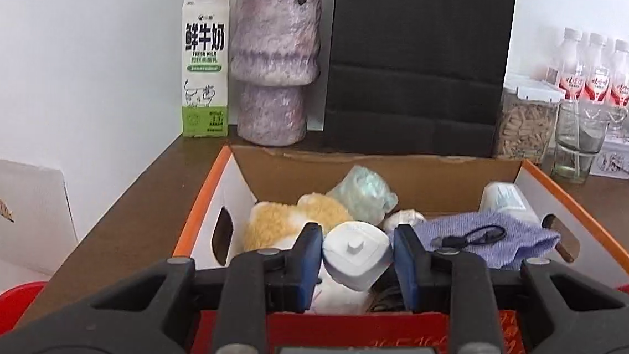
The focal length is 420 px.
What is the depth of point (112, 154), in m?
0.72
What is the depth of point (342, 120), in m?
0.59
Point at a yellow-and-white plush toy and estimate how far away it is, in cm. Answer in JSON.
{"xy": [274, 221], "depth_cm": 30.8}
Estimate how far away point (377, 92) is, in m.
0.58
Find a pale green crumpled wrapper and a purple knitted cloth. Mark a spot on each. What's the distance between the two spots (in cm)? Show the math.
Pale green crumpled wrapper: pixel (366, 194), depth ≈ 37.9 cm
Purple knitted cloth: pixel (524, 241), depth ≈ 26.8 cm
Offset in the image plane ≈ 11.1 cm
Depth offset = 37.9 - 26.8 = 11.1 cm
Total distance = √(offset in the image plane² + depth offset²) = √(11.1² + 11.1²) = 15.7 cm
